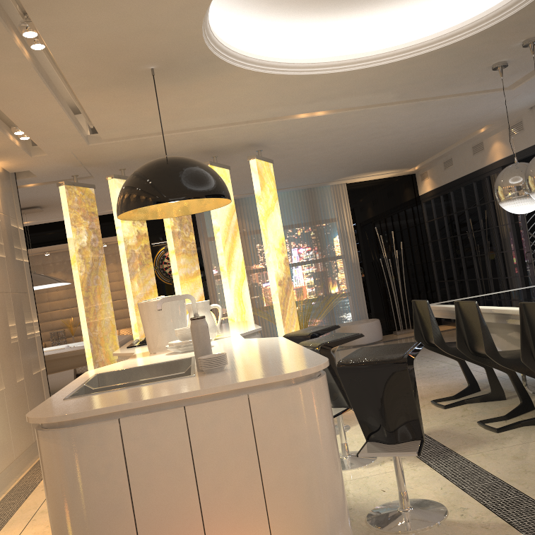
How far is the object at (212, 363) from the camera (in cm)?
239.2
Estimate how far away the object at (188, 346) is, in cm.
351.5
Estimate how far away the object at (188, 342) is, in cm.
351.5
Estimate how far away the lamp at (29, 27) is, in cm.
327.7
